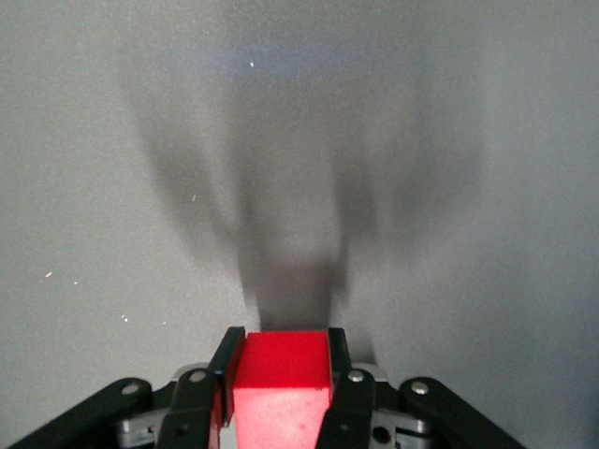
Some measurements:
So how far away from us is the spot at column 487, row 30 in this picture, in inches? Approximately 5.4 inches
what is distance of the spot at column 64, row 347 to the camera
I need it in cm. Approximately 17.8 centimeters
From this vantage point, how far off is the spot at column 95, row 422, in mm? Approximately 95 millimeters
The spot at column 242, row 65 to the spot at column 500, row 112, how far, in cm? Approximately 10.5 centimeters
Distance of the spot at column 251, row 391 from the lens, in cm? Approximately 12.4 centimeters
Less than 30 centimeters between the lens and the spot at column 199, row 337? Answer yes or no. Yes
